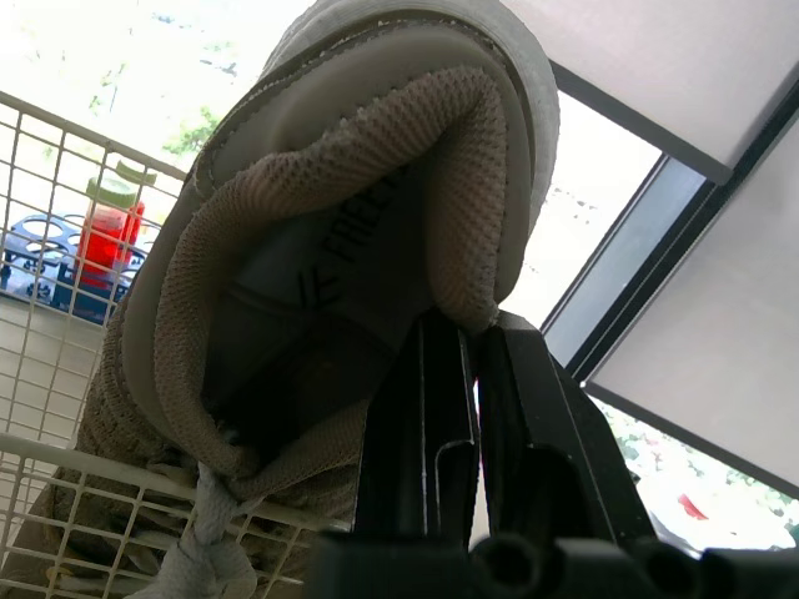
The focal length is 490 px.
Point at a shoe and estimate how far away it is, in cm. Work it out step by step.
Location: (378, 215)
Edge pixels: (190, 172), (482, 329)
Span in pixels = √((482 - 190)² + (329 - 172)²) = 332 px
Actual span ≈ 5.5 cm
Distance = focal length · actual span / span in pixels = 490 · 5.5 / 332 = 8.1 cm
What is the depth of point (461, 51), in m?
0.068
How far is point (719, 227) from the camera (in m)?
0.794
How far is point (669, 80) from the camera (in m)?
0.682
